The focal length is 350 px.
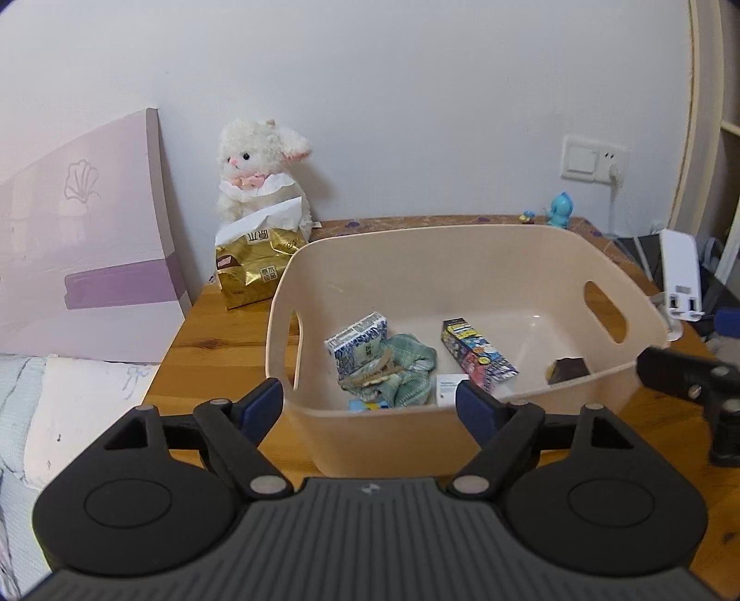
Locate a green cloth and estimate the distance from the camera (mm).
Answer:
[407, 370], 287 mm

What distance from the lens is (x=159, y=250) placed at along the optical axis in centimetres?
54.9

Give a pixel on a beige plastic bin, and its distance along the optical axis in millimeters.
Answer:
[463, 259], 338 millimeters

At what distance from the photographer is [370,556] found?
1.67 inches

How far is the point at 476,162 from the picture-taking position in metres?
0.570

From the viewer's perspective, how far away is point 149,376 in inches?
25.34

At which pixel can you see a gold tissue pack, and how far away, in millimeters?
(257, 268), 420 millimeters

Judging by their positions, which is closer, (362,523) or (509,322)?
(362,523)

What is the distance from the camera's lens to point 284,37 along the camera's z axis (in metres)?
0.431

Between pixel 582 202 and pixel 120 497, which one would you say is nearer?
pixel 120 497

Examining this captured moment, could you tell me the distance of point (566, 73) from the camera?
455mm

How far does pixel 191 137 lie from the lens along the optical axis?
0.520m

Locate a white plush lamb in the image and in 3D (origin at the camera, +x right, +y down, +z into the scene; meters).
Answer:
(259, 180), at (-0.166, -0.180, 0.475)

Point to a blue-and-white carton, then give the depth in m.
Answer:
(359, 345), 0.309 m

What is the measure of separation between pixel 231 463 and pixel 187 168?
651mm

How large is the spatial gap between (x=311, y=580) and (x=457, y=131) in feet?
2.047

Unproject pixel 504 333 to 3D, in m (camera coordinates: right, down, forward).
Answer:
(0.146, 0.035, 0.360)

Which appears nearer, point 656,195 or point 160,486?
point 160,486

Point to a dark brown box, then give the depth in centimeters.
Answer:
[568, 370], 27.3 centimeters

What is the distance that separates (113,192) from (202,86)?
0.850ft

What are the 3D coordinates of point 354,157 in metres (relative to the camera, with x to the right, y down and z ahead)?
(-0.030, -0.251, 0.567)

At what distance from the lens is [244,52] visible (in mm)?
440

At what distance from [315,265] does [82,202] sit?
1.947ft
